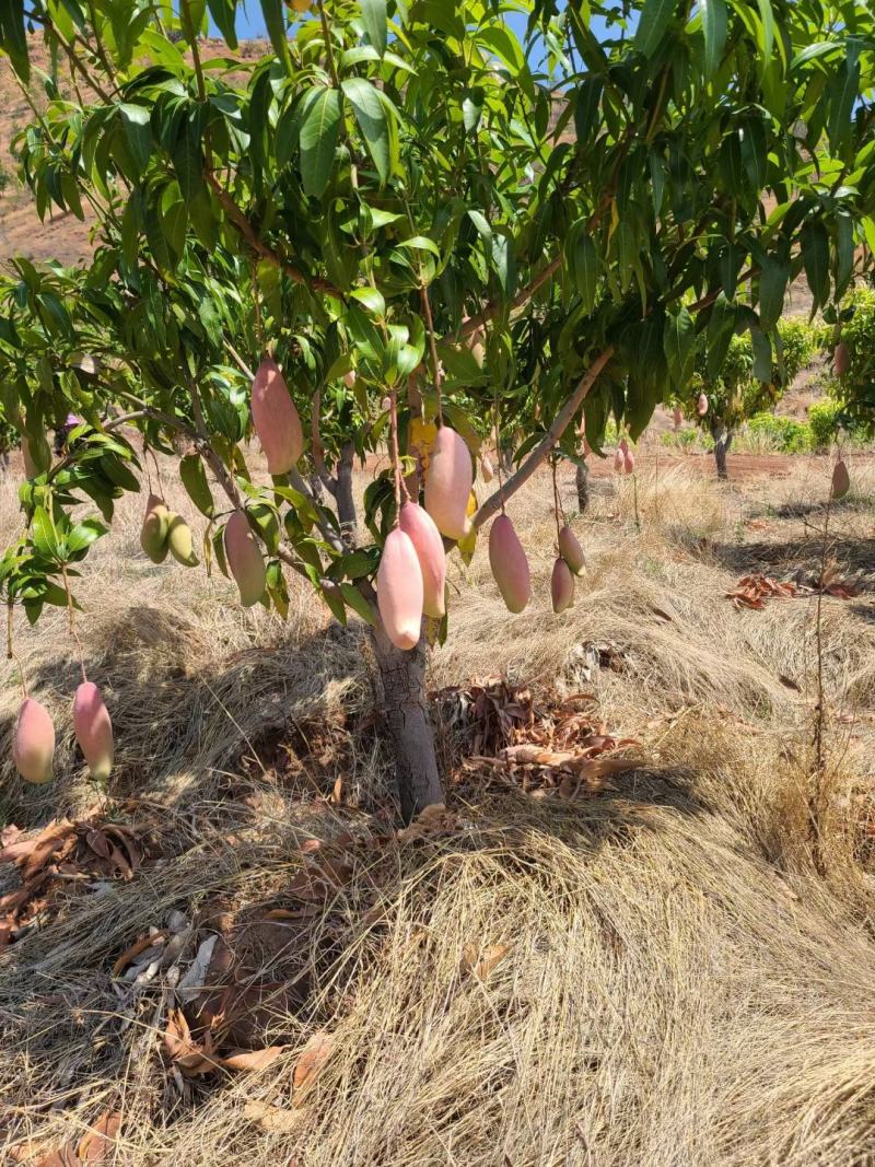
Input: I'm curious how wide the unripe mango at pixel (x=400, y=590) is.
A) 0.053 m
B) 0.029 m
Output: A)
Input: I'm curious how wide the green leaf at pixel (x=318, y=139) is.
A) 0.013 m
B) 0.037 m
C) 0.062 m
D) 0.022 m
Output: B)
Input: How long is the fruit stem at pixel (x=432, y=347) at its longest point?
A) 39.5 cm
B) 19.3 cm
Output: B)
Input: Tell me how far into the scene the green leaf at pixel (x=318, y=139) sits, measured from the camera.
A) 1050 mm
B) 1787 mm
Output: A)
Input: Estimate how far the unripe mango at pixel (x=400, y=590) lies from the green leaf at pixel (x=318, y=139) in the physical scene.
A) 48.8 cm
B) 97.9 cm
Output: A)
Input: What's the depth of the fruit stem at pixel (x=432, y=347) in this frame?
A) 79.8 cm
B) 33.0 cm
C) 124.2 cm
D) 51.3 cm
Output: C)
